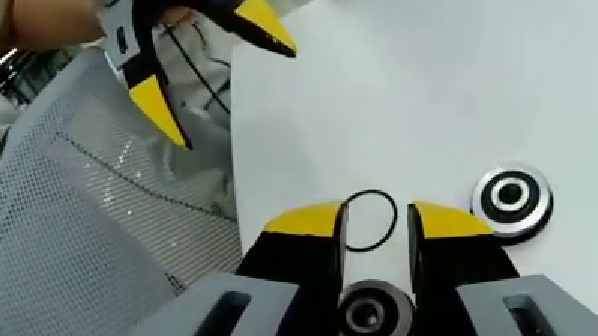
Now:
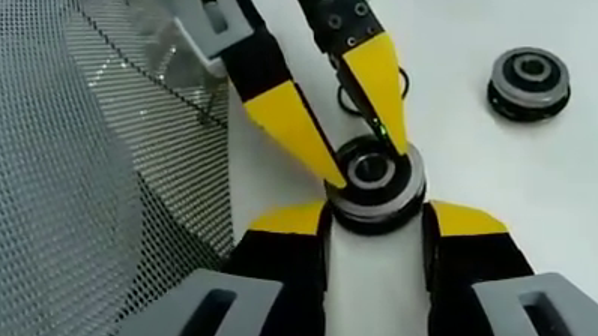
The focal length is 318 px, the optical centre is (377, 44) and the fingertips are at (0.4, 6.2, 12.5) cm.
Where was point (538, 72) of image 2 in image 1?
[516, 200]
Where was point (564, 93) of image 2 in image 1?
[544, 206]
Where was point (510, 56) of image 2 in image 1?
[486, 184]
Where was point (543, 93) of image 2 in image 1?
[522, 221]
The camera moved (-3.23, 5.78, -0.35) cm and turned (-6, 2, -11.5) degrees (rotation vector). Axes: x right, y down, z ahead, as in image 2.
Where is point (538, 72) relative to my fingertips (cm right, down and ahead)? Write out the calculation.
In image 1: (516, 200)
Lens distortion: too large to triangulate
Estimated depth ≈ 14.6 cm
Right of the camera ≈ 8.1 cm
Down from the camera ≈ 1.4 cm
From the fingertips = (right, down, depth) - fingertips = (8.1, 1.4, 14.6) - (0.4, 6.2, 12.5) = (7.7, -4.8, 2.1) cm
Between the fingers? no
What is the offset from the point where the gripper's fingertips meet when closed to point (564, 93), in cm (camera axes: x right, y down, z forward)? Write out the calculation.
In image 1: (544, 206)
Lens distortion: too large to triangulate
Estimated depth ≈ 13.4 cm
Right of the camera ≈ 9.0 cm
Down from the camera ≈ 2.4 cm
From the fingertips = (right, down, depth) - fingertips = (9.0, 2.4, 13.4) - (0.4, 6.2, 12.5) = (8.6, -3.8, 0.9) cm
Between the fingers? no
